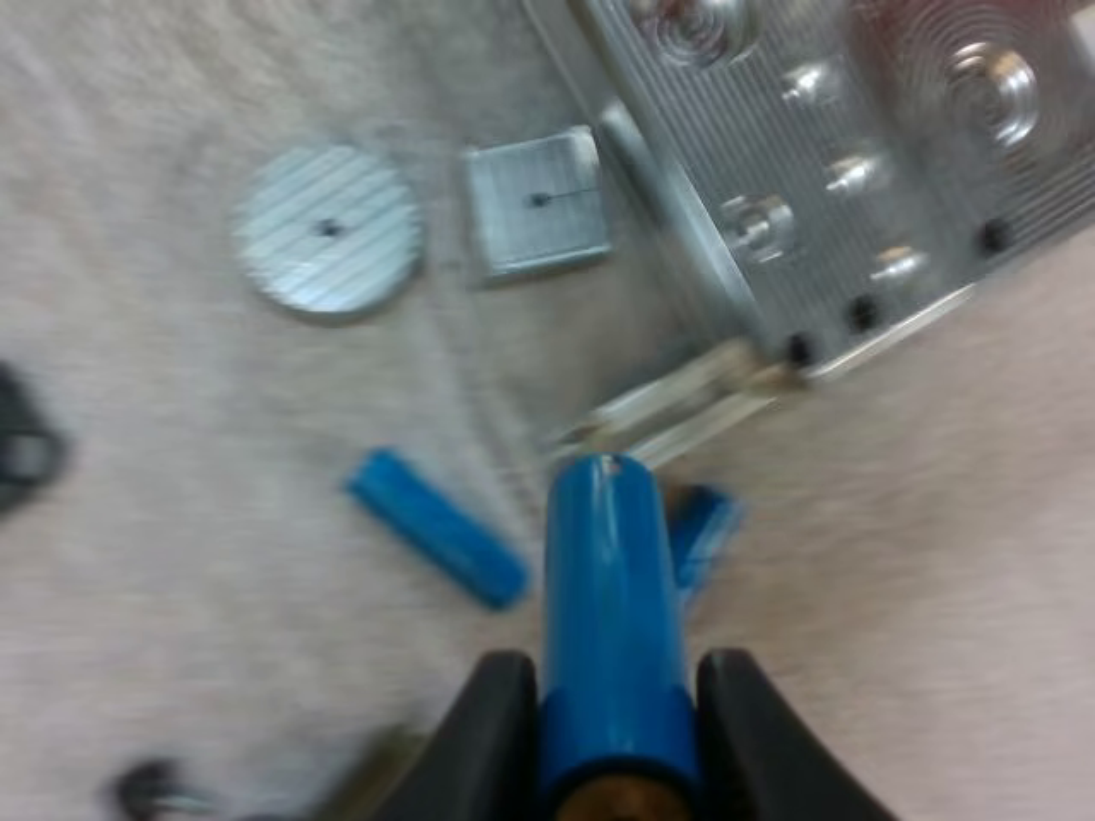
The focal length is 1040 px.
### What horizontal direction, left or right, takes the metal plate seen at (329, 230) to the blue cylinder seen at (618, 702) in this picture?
Right

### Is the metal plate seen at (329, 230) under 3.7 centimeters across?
No

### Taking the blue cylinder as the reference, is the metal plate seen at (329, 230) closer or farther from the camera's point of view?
Farther

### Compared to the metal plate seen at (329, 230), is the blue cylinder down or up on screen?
Down

